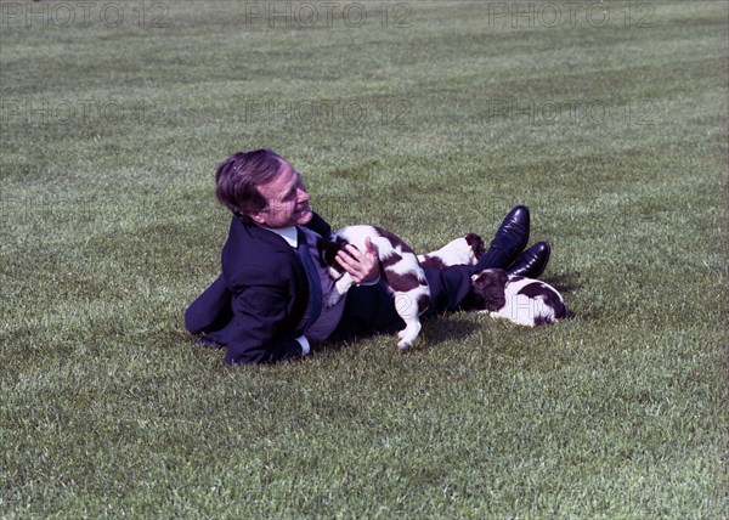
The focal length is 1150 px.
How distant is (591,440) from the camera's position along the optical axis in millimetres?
4445

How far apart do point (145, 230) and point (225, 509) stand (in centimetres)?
443

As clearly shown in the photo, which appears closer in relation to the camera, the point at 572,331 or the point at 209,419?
the point at 209,419

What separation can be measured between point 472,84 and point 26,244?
8.97 m

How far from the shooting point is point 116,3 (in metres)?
25.5

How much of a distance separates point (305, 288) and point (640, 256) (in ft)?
9.10

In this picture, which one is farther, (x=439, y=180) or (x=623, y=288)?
(x=439, y=180)

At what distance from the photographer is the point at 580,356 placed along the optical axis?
536 cm

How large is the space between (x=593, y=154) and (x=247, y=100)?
4.99 m

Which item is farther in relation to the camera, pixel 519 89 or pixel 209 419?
pixel 519 89

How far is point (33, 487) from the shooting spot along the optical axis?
411 centimetres

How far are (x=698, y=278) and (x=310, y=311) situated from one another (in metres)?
2.59

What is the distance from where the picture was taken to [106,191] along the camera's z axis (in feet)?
30.9

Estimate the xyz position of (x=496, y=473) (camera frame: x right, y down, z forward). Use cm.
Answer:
(48, 78, 418)

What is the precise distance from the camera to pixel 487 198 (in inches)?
355

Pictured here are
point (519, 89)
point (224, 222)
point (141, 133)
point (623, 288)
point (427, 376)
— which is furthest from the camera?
point (519, 89)

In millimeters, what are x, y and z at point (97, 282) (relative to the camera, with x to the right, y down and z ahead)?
(-1586, 134, 6840)

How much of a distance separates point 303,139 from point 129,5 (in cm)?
1500

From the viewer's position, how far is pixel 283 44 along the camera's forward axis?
64.3 ft

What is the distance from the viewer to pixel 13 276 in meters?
6.98

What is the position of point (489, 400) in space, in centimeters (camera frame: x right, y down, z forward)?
(52, 59, 484)

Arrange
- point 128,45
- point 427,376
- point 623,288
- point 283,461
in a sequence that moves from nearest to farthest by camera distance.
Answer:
point 283,461
point 427,376
point 623,288
point 128,45

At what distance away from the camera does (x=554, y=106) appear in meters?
13.8
